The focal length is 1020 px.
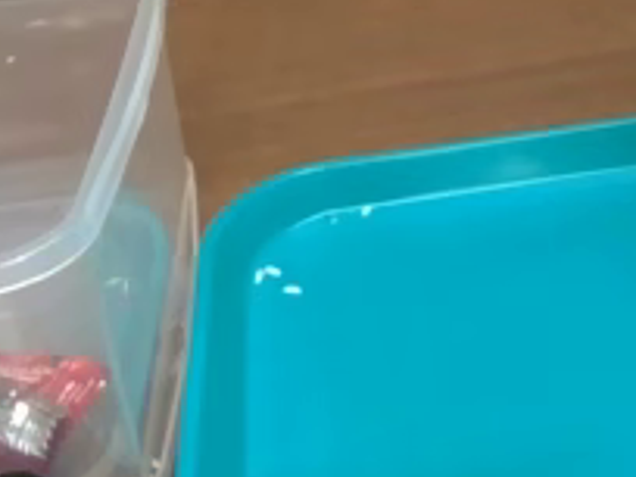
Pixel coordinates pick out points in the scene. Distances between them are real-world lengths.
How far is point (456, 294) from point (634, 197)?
0.084 meters

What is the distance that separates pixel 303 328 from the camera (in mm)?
352

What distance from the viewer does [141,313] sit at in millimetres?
295

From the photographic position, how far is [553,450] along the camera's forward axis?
29.3 cm

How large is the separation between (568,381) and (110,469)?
0.133 m

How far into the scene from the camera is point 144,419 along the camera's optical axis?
29.2cm

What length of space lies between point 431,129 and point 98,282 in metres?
0.224

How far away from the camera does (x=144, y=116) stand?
28.8 cm

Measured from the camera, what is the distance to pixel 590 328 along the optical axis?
32.8cm

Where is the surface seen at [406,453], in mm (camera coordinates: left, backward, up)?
(-27, -302, -63)

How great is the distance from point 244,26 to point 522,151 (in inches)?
8.02

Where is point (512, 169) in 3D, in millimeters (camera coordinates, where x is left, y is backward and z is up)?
(-77, -395, 27)

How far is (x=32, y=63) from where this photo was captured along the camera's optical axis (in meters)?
0.388

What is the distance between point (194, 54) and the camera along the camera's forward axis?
52.4 cm

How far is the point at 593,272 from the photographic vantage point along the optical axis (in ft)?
1.144

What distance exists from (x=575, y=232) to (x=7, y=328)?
0.669 ft

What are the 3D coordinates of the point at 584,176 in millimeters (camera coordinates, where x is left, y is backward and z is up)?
(-106, -391, 24)
